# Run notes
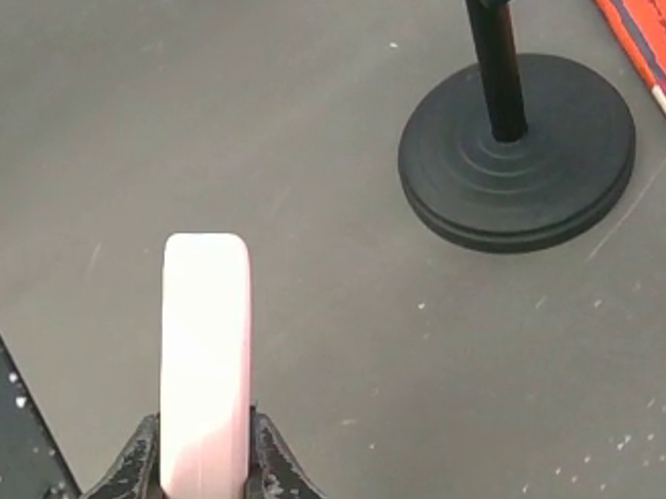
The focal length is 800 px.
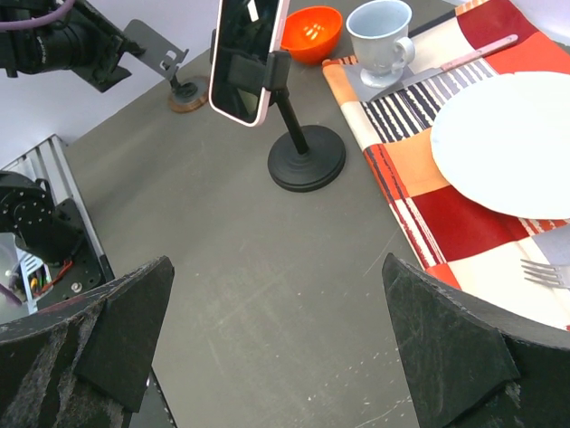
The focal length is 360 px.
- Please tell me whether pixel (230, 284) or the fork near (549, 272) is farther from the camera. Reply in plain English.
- Of pixel (230, 284) and the fork near (549, 272), the more remote from the camera is pixel (230, 284).
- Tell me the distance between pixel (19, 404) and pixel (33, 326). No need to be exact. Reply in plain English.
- Measured point to point, pixel (19, 404) and pixel (33, 326) are 2 cm apart.
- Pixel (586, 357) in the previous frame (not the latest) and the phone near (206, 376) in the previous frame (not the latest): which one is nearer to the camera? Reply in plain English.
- Looking at pixel (586, 357) in the previous frame (not the latest) and the phone near (206, 376) in the previous frame (not the latest), what sits nearer the lens is the phone near (206, 376) in the previous frame (not the latest).
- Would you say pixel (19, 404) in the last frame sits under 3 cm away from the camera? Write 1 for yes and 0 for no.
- 0
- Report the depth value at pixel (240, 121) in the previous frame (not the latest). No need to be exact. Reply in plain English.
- Seen from the camera, pixel (240, 121) in the previous frame (not the latest) lies at a depth of 48 cm.
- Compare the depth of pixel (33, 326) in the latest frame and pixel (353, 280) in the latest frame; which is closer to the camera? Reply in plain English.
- Of pixel (33, 326) in the latest frame and pixel (353, 280) in the latest frame, nearest the camera position is pixel (33, 326) in the latest frame.
